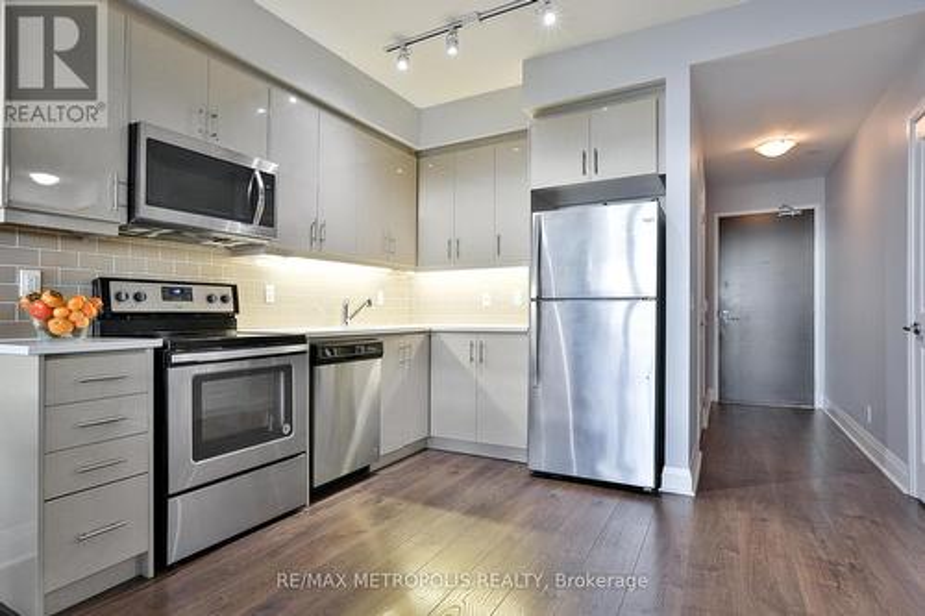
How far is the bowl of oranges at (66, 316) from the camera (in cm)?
192.0
